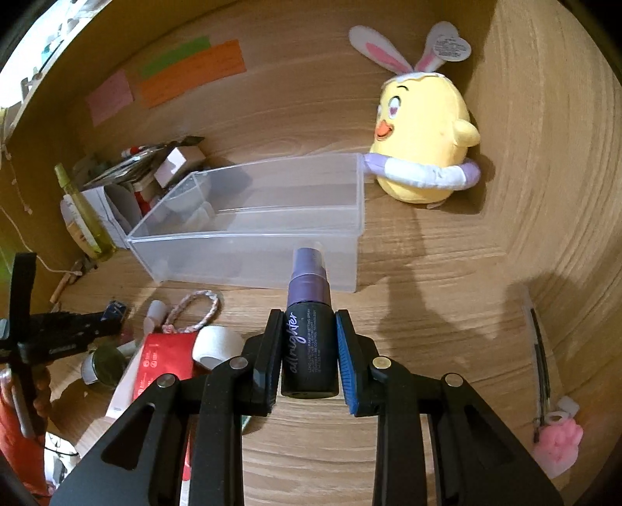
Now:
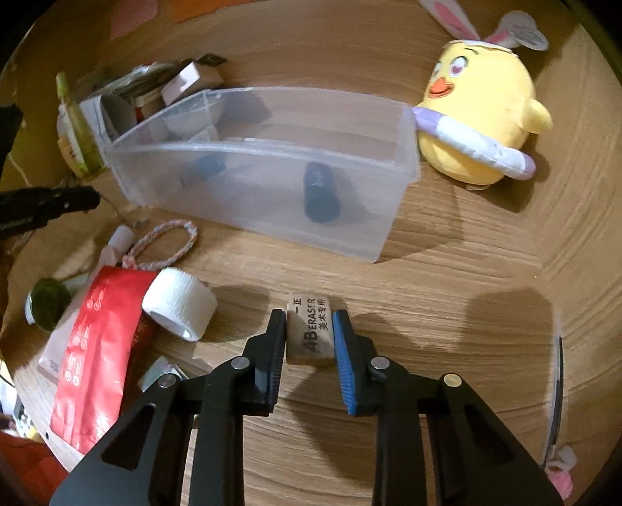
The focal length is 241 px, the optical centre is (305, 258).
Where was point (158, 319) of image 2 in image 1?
[206, 364]
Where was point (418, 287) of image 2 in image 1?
[391, 302]
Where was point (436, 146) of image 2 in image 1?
[390, 183]
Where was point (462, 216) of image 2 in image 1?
[423, 234]
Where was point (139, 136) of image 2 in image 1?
[148, 223]
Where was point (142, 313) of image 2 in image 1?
[194, 363]
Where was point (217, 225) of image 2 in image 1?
[232, 288]
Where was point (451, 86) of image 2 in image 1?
[391, 127]
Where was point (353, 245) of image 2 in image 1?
[335, 283]
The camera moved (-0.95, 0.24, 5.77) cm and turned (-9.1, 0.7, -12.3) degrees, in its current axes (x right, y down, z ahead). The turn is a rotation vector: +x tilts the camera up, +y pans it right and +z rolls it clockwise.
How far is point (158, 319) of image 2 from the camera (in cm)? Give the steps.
Same point in image 1: (206, 364)
Lens distortion: too large to triangulate
Depth by eye ≈ 11.0 cm
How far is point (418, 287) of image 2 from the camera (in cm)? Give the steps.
Same point in image 1: (391, 302)
Lens distortion: too large to triangulate
Depth by eye ≈ 14.8 cm
